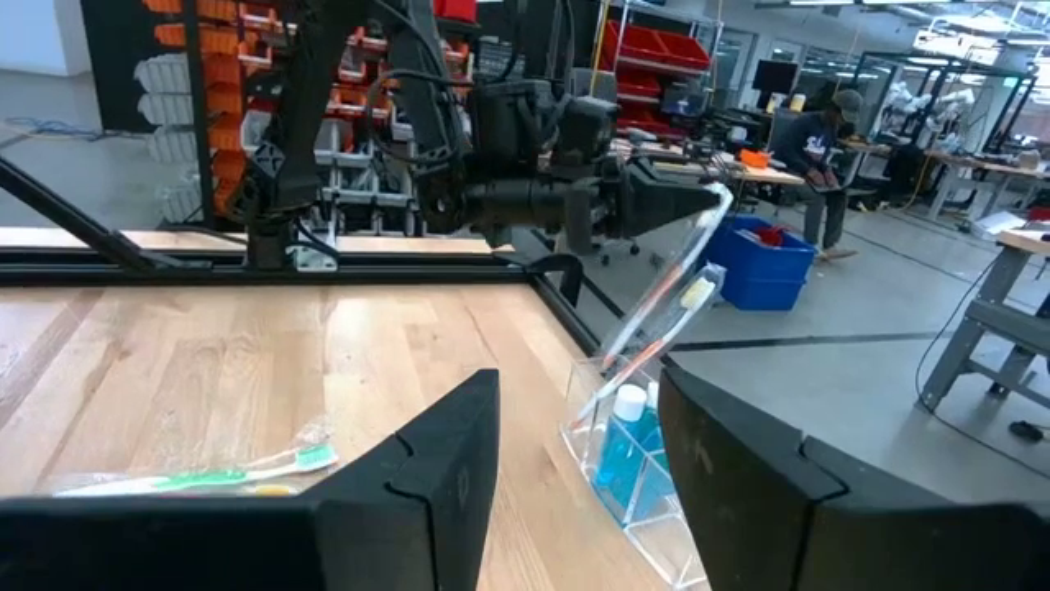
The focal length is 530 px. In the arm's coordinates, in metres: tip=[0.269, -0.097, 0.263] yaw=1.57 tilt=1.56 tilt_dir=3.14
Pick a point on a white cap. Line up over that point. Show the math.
White cap: pixel (629, 407)
Where the gripper would land: below the picture
Offset right in the picture ≈ 0.093 m
Offset up in the picture ≈ 0.263 m
Picture right, in the arm's axes = (cos(yaw), sin(yaw)) = (cos(1.57), sin(1.57)) = (0.001, 1.000)
Picture up, in the arm's axes = (-sin(yaw), cos(yaw)) = (-1.000, 0.001)
Move = offset right × picture right + offset up × picture up = 0.093 × (0.001, 1.000) + 0.263 × (-1.000, 0.001) = (-0.263, 0.093) m
Target = tip + move = (0.269, -0.097) + (-0.263, 0.093) = (0.006, -0.004) m
Length of the move = √((-0.263)² + 0.093²) = 0.279 m
Lined up before the move (within 0.02 m)? 0.279 ≥ 0.02, so no
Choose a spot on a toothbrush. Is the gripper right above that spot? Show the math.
Toothbrush: pixel (315, 458)
Where the gripper would land: below the picture
Offset right in the picture ≈ -0.148 m
Offset up in the picture ≈ 0.252 m
Picture right, in the arm's axes = (cos(yaw), sin(yaw)) = (cos(1.57), sin(1.57)) = (0.001, 1.000)
Picture up, in the arm's axes = (-sin(yaw), cos(yaw)) = (-1.000, 0.001)
Move = offset right × picture right + offset up × picture up = -0.148 × (0.001, 1.000) + 0.252 × (-1.000, 0.001) = (-0.252, -0.148) m
Target = tip + move = (0.269, -0.097) + (-0.252, -0.148) = (0.017, -0.245) m
Length of the move = √((-0.252)² + (-0.148)²) = 0.292 m
Lined up (within 0.02 m)? 0.292 ≥ 0.02, so no
